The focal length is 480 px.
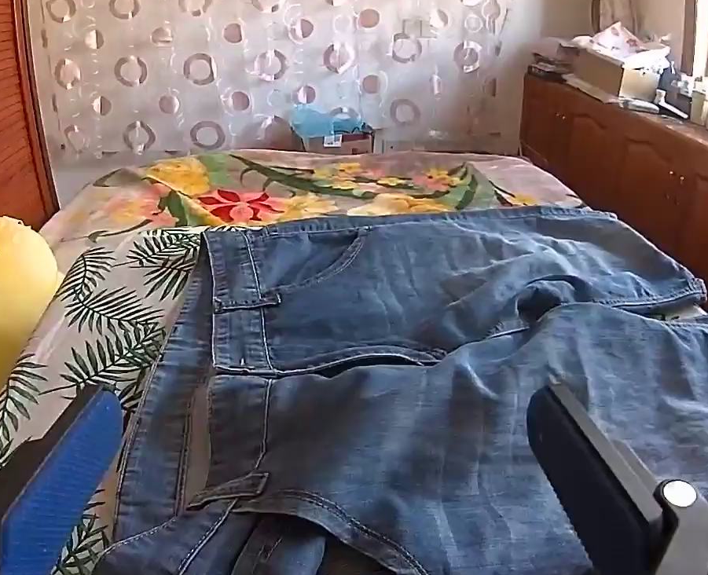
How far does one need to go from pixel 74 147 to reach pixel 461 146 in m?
1.833

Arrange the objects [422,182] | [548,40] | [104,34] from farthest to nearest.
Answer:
1. [548,40]
2. [104,34]
3. [422,182]

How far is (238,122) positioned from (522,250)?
5.988 feet

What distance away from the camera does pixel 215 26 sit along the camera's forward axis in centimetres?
178.8

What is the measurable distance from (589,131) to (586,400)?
70.97 inches

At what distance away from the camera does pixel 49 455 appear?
2.85 inches

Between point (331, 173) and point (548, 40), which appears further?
point (548, 40)

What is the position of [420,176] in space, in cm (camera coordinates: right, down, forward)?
(19.8, -32.8, 142.0)

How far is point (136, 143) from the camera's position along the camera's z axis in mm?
1982

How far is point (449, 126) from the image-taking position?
216.9 centimetres

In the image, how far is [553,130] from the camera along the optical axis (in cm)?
198.0

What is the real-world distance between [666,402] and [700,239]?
1.324 metres

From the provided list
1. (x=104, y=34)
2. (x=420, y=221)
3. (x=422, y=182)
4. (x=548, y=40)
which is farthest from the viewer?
(x=548, y=40)

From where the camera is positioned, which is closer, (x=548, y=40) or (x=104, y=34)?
(x=104, y=34)

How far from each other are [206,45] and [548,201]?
151.1 centimetres

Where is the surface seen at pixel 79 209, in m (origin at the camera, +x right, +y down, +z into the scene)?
(-0.684, -0.189, 1.073)

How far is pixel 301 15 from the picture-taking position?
1.832m

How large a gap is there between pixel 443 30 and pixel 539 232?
5.809ft

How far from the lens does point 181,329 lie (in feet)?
1.245

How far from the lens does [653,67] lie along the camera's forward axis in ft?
5.005

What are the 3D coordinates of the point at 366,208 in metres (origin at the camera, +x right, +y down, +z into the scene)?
(0.032, -0.197, 1.216)

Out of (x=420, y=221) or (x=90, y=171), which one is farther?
(x=90, y=171)

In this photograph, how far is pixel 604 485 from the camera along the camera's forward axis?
7.3 cm
